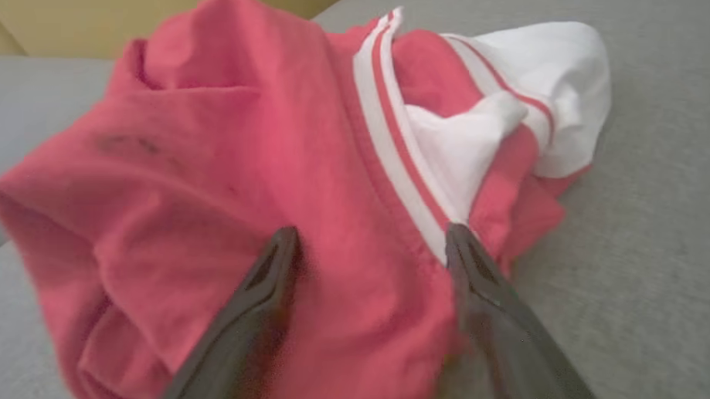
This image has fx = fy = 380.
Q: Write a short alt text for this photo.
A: A crumpled red and white garment lies on a grey surface in front of two dark gripper fingers.
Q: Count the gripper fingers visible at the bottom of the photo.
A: There are two gripper fingers visible.
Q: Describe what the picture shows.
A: A robot gripper's two dark fingers reach toward a rumpled red garment with white sections and striped trim, lying on a grey fabric-like surface with something yellowish behind it.
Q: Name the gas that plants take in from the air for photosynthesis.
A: Plants take in carbon dioxide for photosynthesis.
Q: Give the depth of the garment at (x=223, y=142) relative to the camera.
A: 4.5 inches or so.
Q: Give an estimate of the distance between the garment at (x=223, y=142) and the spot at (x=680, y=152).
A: Looks like 7.7 inches.
